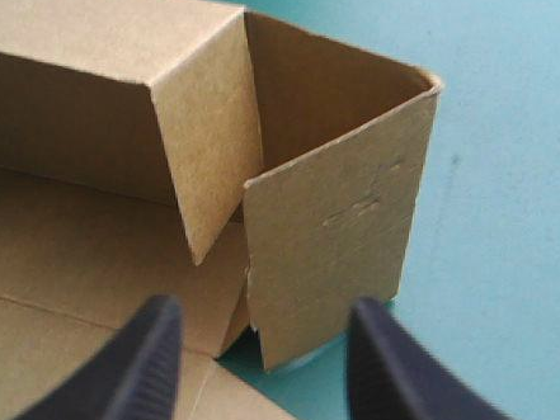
Q1. What distance separates the spot at pixel x=484, y=156 from the camera, in centimetres?
A1. About 48.2 cm.

Q2. Check if the spot at pixel x=459, y=193 is closer to camera than the spot at pixel x=215, y=409. True or false?
A2. False.

Q3. depth of the spot at pixel x=302, y=374
Use centimetres.
A3. About 39.3 cm.

Q4. What is the true 3D distance from the spot at pixel x=302, y=374 to the spot at pixel x=459, y=193, in centimetres?
A4. About 17.7 cm.

Q5. Length of the straight line joining the spot at pixel x=107, y=268 and the spot at pixel x=343, y=371, in centimetres?
A5. About 17.3 cm.

